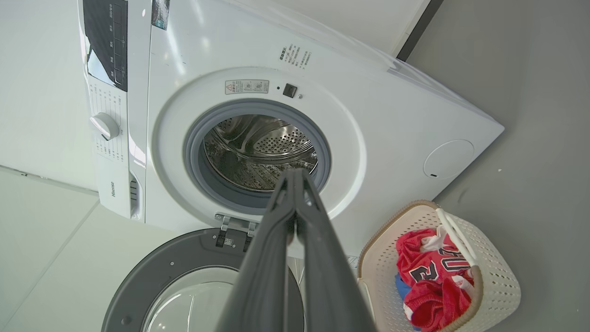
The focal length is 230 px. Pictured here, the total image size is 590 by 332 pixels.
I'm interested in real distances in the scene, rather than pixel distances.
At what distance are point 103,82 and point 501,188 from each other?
2.709ft

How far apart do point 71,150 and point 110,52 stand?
1.219 meters

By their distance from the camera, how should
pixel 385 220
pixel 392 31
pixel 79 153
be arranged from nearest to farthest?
pixel 385 220 → pixel 392 31 → pixel 79 153

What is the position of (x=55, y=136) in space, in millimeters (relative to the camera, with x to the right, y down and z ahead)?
(-1255, -153, 1142)

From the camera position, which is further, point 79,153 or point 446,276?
point 79,153

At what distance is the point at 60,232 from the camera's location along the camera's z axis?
3.744 feet

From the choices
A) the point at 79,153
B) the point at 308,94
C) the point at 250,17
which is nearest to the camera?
the point at 250,17

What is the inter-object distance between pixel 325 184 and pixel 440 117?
0.933ft

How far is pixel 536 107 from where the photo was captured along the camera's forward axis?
1.502 feet

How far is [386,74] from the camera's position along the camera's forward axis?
0.402m

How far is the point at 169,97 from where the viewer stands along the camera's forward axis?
1.378 feet

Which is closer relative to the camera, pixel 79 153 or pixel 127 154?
pixel 127 154

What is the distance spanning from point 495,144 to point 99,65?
82.9 cm

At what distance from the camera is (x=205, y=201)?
0.624 metres

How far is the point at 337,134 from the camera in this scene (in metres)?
0.497

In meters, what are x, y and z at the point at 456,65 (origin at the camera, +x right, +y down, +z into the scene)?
(0.494, -0.307, 0.696)

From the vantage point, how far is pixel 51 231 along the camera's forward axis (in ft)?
3.704

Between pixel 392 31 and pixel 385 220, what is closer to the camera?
pixel 385 220

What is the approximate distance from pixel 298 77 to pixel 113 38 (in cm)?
31.3

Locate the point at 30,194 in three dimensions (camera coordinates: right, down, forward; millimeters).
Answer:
(-1505, 164, 1222)

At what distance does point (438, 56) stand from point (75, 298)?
1767mm

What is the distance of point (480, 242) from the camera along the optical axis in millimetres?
421

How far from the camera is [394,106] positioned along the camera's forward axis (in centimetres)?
44.0
